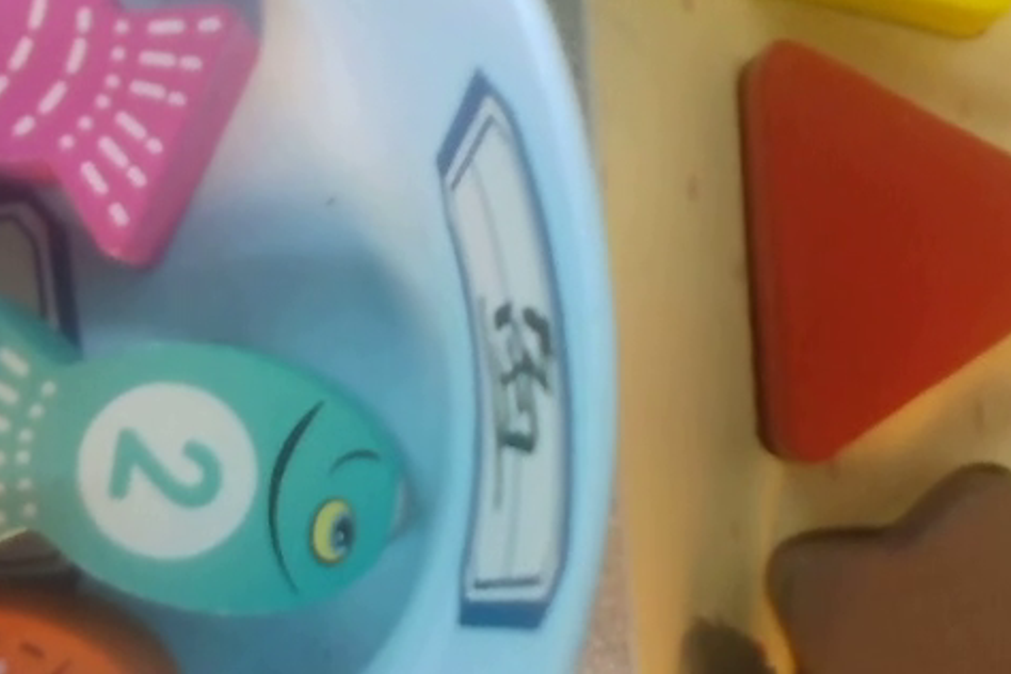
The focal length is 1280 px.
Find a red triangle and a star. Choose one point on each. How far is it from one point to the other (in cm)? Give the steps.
Red triangle: pixel (911, 244), depth: about 11.2 cm
Star: pixel (963, 664), depth: about 11.6 cm
Gap in the image plane: about 3.7 cm
Depth gap = 11.6 - 11.2 = 0.4 cm
Straight-line distance = sqrt(gap in the image plane^2 + depth gap^2) = sqrt(3.7^2 + 0.4^2) = 3.7 cm
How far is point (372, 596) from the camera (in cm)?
12.0
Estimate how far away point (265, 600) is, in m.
0.111
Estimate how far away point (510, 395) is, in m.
0.095
